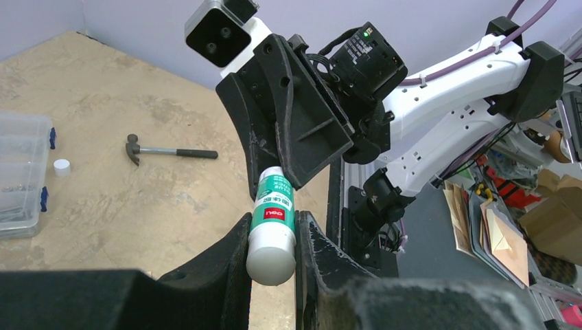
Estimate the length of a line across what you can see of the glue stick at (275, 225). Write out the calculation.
Real size ≈ 1.7 cm
Edge pixels: (251, 225), (294, 226)
Size in the image = √((294 - 251)² + (226 - 225)²) = 43 px
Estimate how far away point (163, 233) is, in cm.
46.6
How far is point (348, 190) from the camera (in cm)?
70.2
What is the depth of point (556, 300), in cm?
82.0
